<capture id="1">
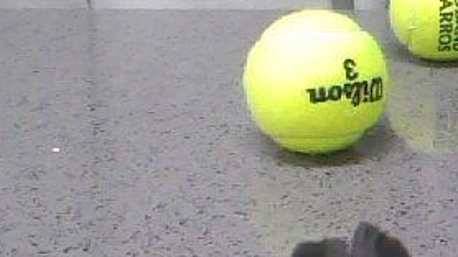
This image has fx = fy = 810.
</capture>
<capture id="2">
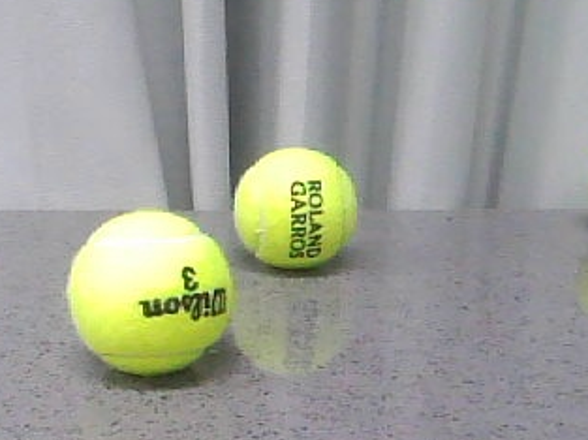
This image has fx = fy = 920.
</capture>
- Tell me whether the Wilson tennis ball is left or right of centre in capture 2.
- left
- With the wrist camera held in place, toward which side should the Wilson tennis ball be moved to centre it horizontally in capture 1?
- left
